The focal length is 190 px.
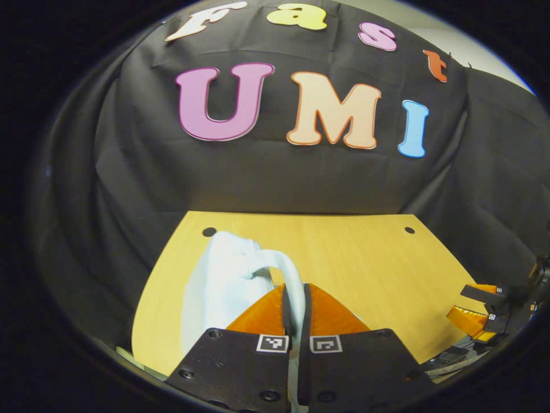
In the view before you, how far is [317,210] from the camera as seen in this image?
2.430 feet

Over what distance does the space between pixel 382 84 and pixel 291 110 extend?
39.5cm

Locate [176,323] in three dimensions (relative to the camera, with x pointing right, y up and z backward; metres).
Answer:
(-0.245, -0.300, -0.296)

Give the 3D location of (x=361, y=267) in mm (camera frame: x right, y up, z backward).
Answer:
(260, -211, -485)

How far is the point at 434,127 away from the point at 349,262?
828mm

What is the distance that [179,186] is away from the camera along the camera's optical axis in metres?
0.649

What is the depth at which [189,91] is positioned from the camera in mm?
446

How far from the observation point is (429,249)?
530mm

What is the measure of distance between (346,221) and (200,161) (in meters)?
0.624

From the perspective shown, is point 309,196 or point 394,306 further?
point 309,196

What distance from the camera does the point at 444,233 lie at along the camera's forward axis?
71.3 cm

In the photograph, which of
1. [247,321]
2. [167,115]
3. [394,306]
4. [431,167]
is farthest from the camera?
[431,167]

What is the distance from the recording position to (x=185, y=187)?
654mm

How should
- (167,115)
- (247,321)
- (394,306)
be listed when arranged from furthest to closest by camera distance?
1. (167,115)
2. (394,306)
3. (247,321)

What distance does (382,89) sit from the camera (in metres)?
0.472

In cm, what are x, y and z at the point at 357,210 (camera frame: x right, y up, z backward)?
(36.6, -2.1, -75.4)

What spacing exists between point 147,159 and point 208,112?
32.0 centimetres

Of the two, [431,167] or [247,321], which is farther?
[431,167]

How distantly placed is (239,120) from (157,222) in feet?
1.983

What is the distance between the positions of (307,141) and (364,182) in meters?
0.311

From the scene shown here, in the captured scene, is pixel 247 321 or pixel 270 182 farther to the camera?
pixel 270 182

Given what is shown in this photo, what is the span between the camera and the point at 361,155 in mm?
617

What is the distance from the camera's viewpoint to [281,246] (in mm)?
566
